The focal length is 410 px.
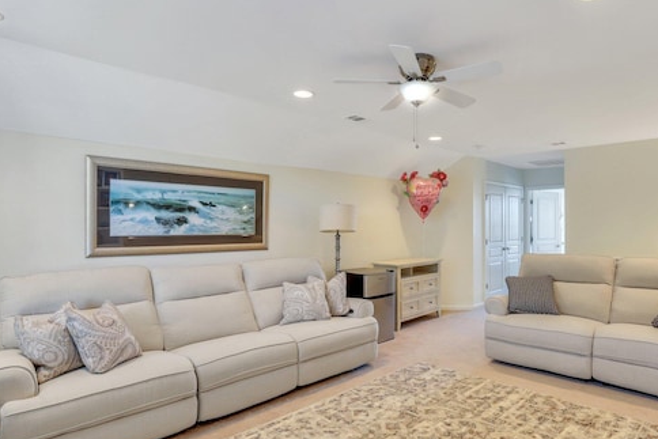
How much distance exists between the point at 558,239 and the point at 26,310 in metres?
8.41

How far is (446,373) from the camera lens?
3663 millimetres

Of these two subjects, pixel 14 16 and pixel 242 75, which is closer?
pixel 14 16

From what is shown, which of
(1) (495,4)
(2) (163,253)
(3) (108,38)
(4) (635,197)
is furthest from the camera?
(4) (635,197)

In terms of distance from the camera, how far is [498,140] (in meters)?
4.91

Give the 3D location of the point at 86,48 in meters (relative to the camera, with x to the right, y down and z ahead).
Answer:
(-1.42, -1.01, 2.57)

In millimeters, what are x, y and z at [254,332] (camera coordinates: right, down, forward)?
(-622, 970, 3599)

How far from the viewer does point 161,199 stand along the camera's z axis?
3.76 meters

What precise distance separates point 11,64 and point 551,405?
4.31 metres

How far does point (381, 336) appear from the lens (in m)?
4.75

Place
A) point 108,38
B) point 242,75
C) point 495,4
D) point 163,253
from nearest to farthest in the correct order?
point 495,4 → point 108,38 → point 242,75 → point 163,253

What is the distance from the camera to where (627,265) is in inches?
149

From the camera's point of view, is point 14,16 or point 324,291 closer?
point 14,16

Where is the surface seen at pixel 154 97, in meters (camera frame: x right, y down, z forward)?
(-1.32, -0.93, 3.29)

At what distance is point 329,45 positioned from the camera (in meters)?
2.41

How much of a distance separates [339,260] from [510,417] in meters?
2.64

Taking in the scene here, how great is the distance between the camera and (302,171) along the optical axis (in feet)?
15.9

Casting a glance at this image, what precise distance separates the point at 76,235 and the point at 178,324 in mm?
1033

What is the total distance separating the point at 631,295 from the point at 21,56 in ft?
16.8

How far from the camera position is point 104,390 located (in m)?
2.44

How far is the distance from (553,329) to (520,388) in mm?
618

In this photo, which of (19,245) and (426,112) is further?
(426,112)

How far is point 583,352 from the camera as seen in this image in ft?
10.9
